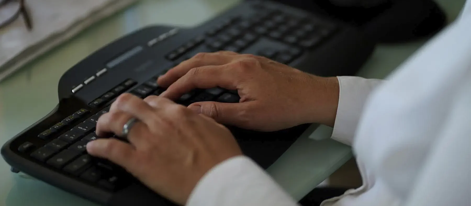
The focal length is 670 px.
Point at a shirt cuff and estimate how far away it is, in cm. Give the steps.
Location: (351, 105)
Edge pixels: (339, 141), (360, 77)
Span in pixels = √((360 − 339)² + (141 − 77)²) = 67 px
Real span ≈ 8.5 cm
Distance from the camera = focal length × real span ÷ span in pixels = 670 × 8.5 ÷ 67 = 85.0 cm
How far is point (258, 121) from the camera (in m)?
0.820
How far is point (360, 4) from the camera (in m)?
1.077
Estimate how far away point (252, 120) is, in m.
0.819
